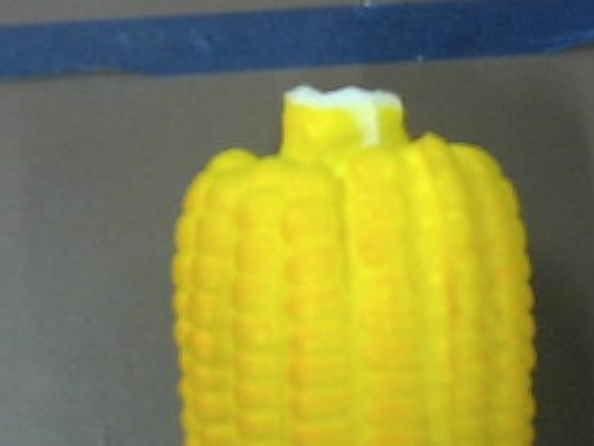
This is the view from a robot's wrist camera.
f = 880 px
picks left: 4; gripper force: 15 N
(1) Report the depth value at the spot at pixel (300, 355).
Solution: approximately 4 inches
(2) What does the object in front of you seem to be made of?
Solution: Molded plastic or foam
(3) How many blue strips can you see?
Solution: I can see one blue strip.
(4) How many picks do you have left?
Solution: 4 picks
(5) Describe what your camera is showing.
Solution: A yellow toy-like ear of corn with a chipped white tip lies on a grayish-brown surface, with a strip of blue running across the top.
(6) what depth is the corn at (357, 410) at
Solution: approximately 4 inches
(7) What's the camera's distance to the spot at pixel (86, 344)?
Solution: approximately 6 inches
